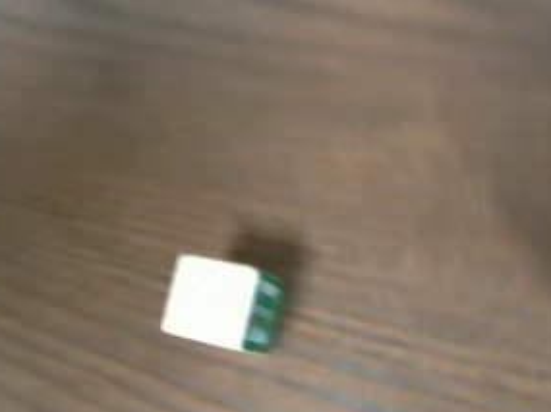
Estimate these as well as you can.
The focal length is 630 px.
1. is the green-sided block seen at x=227, y=296 thinner than 2 inches across
1: Yes 2: No
1
